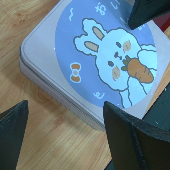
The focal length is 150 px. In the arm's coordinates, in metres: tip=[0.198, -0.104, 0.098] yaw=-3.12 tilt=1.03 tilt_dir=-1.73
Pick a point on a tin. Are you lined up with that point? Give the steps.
Tin: at (97, 53)
Spot straight below the gripper: (48, 105)
Error right in the picture ~ 0.052 m
Error up in the picture ~ 0.069 m
Picture right, in the arm's axes = (cos(yaw), sin(yaw)) = (cos(-3.12), sin(-3.12)) = (-1.000, -0.022)
Picture up, in the arm's axes = (-sin(yaw), cos(yaw)) = (0.022, -1.000)
Move = error right * picture right + error up * picture up = 0.052 * (-1.000, -0.022) + 0.069 * (0.022, -1.000) = (-0.050, -0.070) m
New position = tip + move = (0.198, -0.104) + (-0.050, -0.070) = (0.148, -0.174) m
Length of the move = sqrt((-0.050)**2 + (-0.070)**2) = 0.086 m
Lined up (within 0.02 m)? 0.086 >= 0.02, so no
